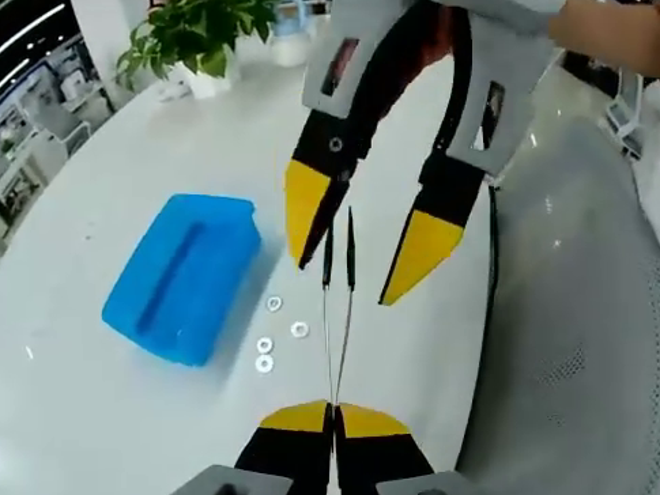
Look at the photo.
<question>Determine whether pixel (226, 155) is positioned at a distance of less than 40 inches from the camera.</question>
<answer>yes</answer>
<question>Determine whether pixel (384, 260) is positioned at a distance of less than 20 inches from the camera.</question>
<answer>yes</answer>
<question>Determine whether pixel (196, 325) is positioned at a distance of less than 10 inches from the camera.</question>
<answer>yes</answer>
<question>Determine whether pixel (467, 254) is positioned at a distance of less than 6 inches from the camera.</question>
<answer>no</answer>
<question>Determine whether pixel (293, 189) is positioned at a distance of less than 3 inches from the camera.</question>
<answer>no</answer>
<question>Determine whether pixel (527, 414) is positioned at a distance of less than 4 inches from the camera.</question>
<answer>no</answer>
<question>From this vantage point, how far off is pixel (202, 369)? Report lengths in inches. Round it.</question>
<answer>9 inches</answer>
